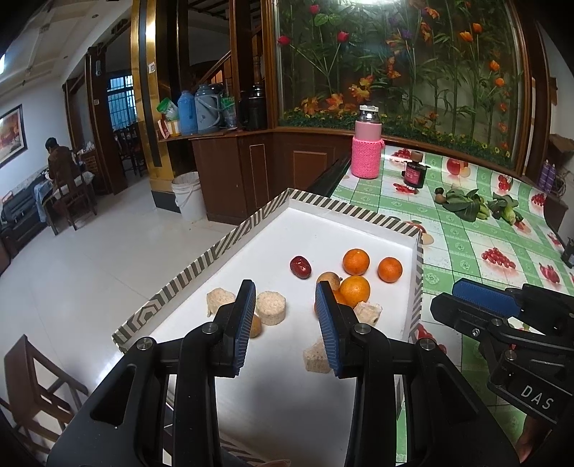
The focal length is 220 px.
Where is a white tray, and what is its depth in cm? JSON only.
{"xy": [282, 409], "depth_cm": 13.2}
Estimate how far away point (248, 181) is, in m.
1.516
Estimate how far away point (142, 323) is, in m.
0.161
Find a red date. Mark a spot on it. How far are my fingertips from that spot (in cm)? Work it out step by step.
Where the fingertips would meet: at (283, 292), depth ≈ 13.1 cm
Red date: at (300, 266), depth ≈ 24.3 cm
Forward = object depth - fingertip depth = 24.3 - 13.1 = 11.2 cm
Right of the fingertips ≈ 1.8 cm
Down from the fingertips ≈ 0.0 cm
Total distance = sqrt(forward^2 + right^2 + down^2) = sqrt(11.2^2 + 1.8^2 + 0.0^2) = 11.3 cm
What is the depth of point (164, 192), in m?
1.921
